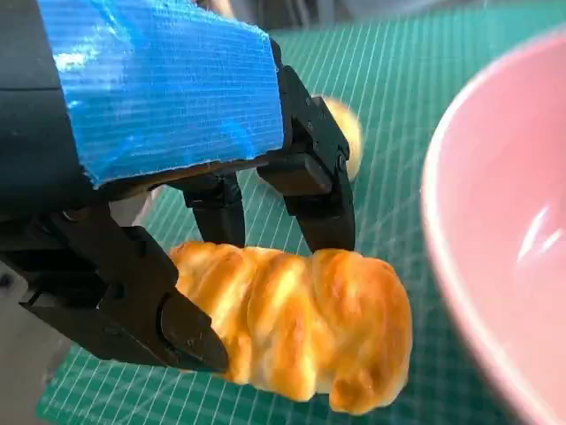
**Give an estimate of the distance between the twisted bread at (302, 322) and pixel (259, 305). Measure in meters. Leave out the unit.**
0.016

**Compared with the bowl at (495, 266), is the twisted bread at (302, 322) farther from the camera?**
nope

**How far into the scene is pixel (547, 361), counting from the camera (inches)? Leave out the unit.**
5.7

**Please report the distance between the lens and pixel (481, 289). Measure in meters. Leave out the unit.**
0.146

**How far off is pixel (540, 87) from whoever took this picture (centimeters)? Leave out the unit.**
16.0

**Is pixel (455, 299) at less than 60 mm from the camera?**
nope

